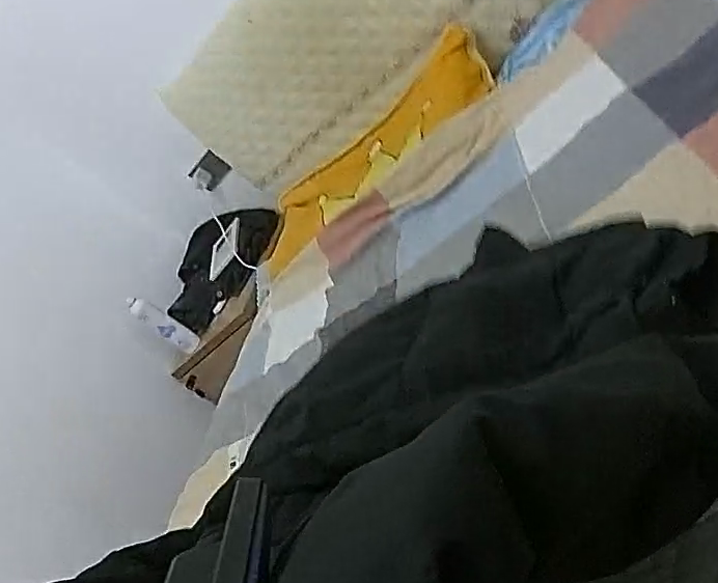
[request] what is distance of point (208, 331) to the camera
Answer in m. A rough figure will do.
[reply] 1.7
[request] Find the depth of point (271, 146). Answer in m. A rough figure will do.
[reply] 1.6
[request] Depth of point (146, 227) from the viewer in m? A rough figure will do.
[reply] 1.9
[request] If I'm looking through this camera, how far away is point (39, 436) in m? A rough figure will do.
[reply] 1.4
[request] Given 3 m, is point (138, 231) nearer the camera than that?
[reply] yes
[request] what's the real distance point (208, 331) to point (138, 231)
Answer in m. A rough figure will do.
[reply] 0.5
